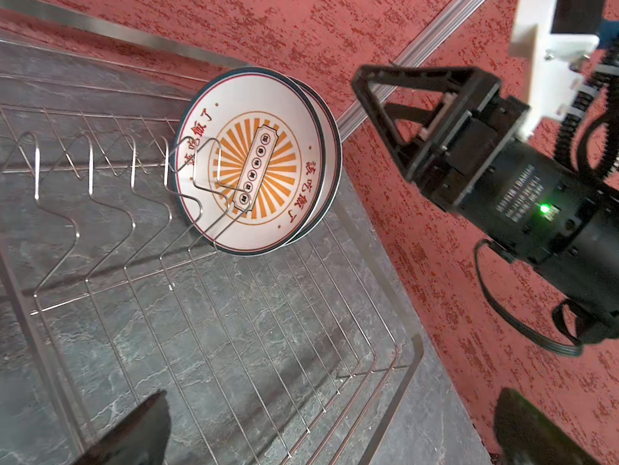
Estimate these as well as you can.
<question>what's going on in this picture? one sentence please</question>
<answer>a wire rack with a couple of patterned white plates standing in it sits on a grey marbled surface, with a black robot gripper off to the right against a mottled red background.</answer>
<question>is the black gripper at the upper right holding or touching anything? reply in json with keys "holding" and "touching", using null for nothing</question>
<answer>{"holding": null, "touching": null}</answer>
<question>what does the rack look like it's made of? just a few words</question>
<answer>shiny metal wire</answer>
<question>How far does the camera sit from the dish rack at 253,336? Tell me briefly.</question>
<answer>Somewhere near 37.3 cm.</answer>
